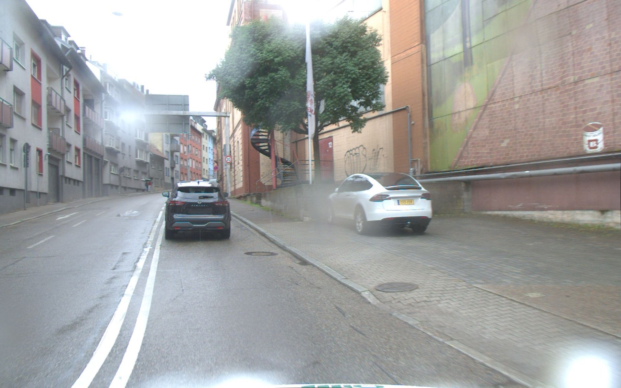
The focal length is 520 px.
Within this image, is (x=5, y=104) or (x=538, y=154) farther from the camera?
(x=5, y=104)

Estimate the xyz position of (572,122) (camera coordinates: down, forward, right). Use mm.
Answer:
(-2133, 17003, 8378)

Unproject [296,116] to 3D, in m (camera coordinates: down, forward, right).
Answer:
(-2.81, 20.71, -0.76)

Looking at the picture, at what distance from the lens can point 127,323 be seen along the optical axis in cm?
624

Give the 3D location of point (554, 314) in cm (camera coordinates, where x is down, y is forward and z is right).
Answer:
(146, 648, 297)

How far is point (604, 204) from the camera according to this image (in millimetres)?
15754

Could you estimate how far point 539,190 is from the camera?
17.9m

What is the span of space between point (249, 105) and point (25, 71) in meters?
16.3

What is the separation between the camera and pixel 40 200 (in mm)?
31408

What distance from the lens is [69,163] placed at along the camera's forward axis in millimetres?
42516

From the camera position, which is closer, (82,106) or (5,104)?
(5,104)

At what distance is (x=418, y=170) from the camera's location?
2398 cm

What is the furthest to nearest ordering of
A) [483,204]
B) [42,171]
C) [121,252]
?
[42,171] > [483,204] > [121,252]

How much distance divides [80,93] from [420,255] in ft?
141

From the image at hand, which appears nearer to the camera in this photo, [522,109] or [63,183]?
[522,109]

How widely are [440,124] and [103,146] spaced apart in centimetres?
4306

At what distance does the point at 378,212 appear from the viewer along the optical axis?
1399cm

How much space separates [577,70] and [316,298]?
13332 millimetres

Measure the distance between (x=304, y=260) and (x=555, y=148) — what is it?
427 inches

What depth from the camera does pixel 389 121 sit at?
2602 cm

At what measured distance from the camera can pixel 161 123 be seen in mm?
42715

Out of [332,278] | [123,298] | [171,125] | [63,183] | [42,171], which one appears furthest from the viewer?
[171,125]

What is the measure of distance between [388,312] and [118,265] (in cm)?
633
